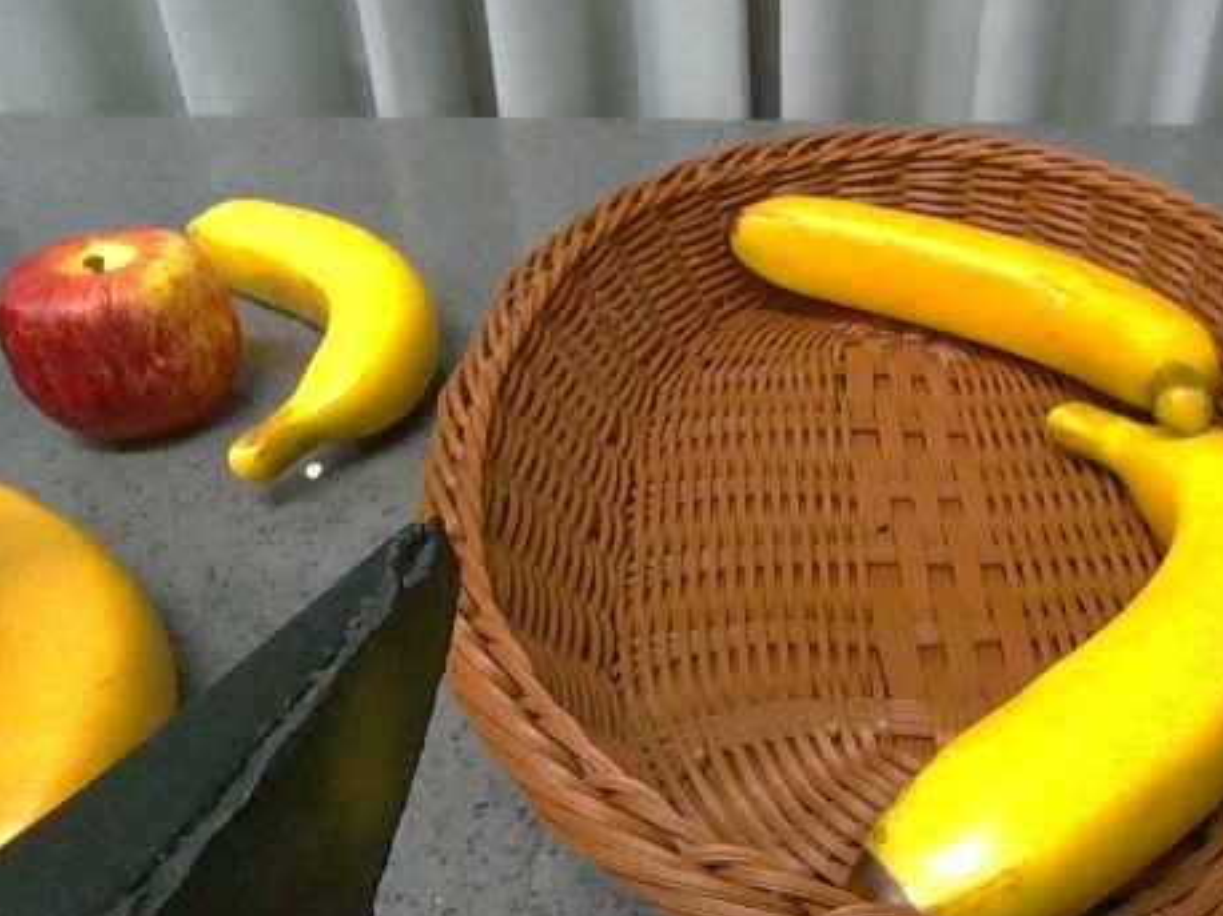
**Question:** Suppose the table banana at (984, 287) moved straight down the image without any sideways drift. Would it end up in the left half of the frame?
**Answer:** No

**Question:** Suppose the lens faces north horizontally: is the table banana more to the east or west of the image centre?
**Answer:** East

